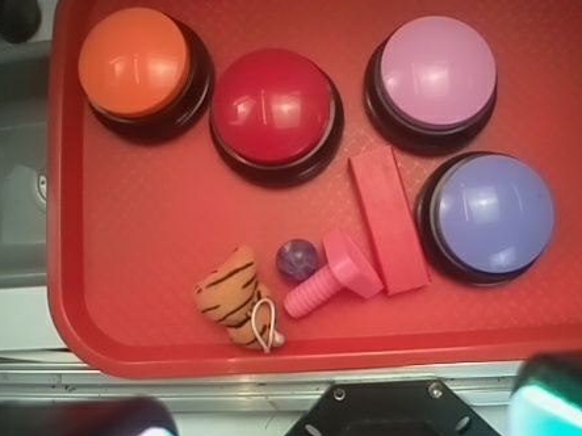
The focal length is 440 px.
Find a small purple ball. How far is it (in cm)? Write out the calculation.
Location: (297, 259)
Opposite edges: (276, 260), (318, 260)
Size in the image = 318 - 276 = 42 px
True size ~ 2.6 cm
Distance = focal length * true size / size in the image = 440 * 2.6 / 42 = 27.2 cm
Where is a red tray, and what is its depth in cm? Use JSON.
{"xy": [142, 217], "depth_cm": 28.6}
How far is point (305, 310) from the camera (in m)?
0.273
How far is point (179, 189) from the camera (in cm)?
28.6
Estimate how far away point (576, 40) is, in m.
0.292
